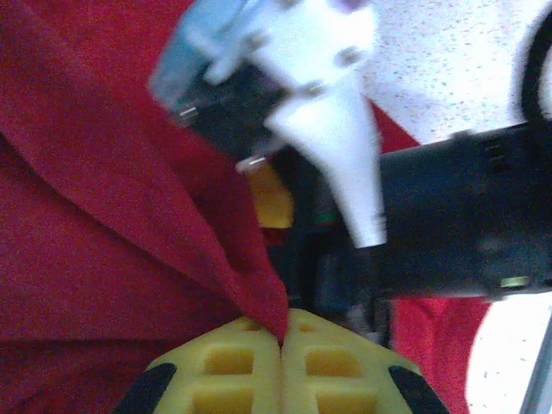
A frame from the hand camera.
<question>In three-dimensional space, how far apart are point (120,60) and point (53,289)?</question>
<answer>About 148 millimeters, straight-line.</answer>
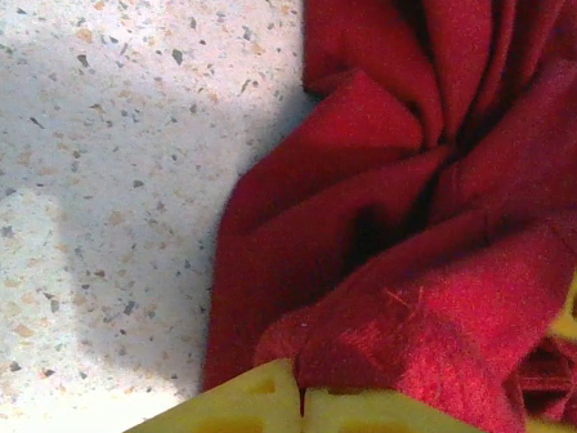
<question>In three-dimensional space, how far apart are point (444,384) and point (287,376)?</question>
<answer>About 28 millimeters, straight-line.</answer>
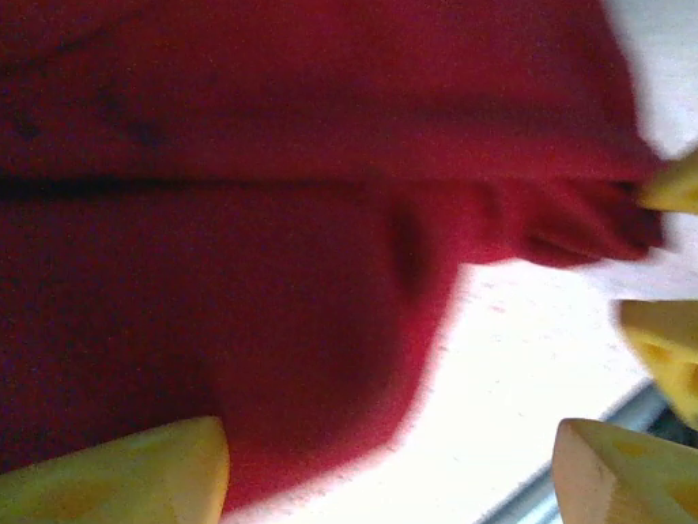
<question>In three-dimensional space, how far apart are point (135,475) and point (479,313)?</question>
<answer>About 199 millimeters, straight-line.</answer>
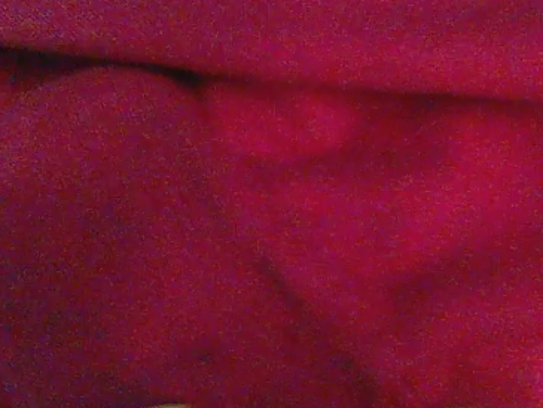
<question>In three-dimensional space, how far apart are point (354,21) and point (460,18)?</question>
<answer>About 18 millimeters, straight-line.</answer>
